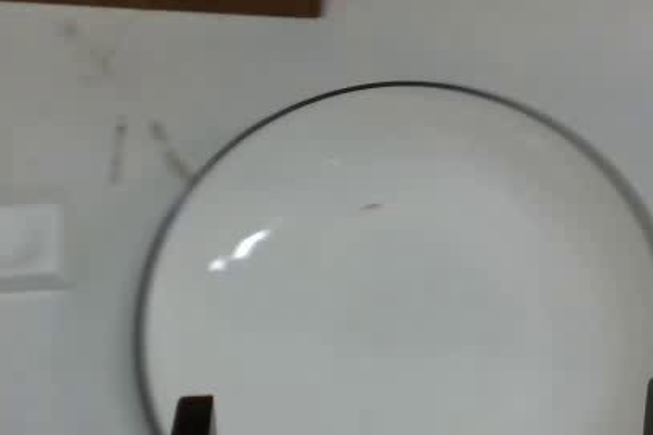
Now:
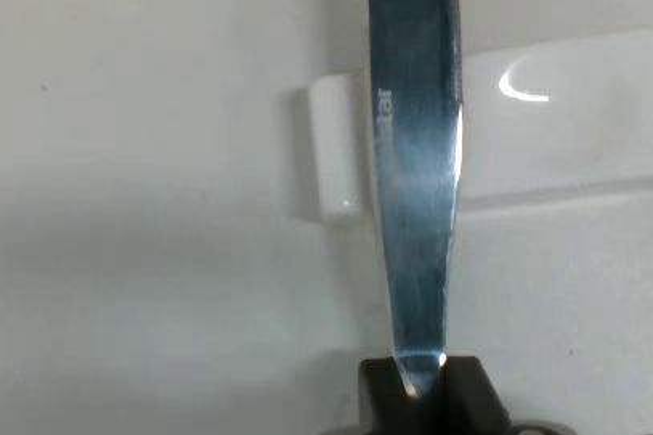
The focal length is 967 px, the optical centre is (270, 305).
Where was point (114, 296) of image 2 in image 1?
out of view
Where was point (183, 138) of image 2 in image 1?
out of view
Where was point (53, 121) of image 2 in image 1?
out of view
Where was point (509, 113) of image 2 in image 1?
out of view
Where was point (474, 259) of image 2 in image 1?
out of view
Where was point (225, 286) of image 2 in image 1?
out of view
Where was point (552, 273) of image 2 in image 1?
[8, 330]
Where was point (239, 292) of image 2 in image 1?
out of view
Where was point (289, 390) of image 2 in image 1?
out of view
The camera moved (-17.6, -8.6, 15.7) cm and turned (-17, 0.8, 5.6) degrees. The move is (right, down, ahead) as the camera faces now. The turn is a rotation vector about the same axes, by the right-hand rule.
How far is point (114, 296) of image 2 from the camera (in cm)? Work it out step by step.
In image 1: out of view, so can't triangulate
Depth ≈ 23.5 cm
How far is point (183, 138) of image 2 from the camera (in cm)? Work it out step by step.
In image 1: out of view, so can't triangulate
Depth ≈ 23.2 cm
